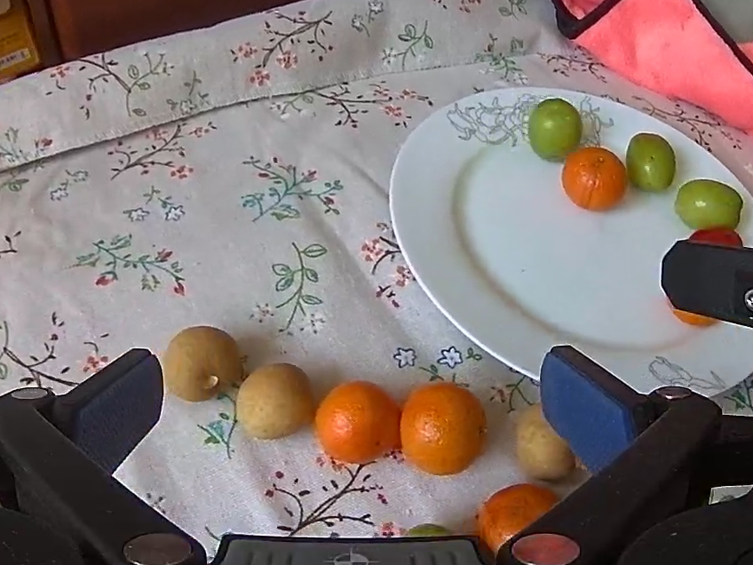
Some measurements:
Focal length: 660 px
<question>in the photo, does the white plate @ column 527, row 271 have to go down or up to get to the orange @ column 443, row 419?
1) down
2) up</question>
<answer>1</answer>
<question>Looking at the gripper camera image, is the orange @ column 443, row 419 narrower than 70 millimeters?
1) No
2) Yes</question>
<answer>2</answer>
<question>Must the white plate @ column 527, row 271 go left or right to be in the horizontal centre of the picture?
1) left
2) right</question>
<answer>1</answer>
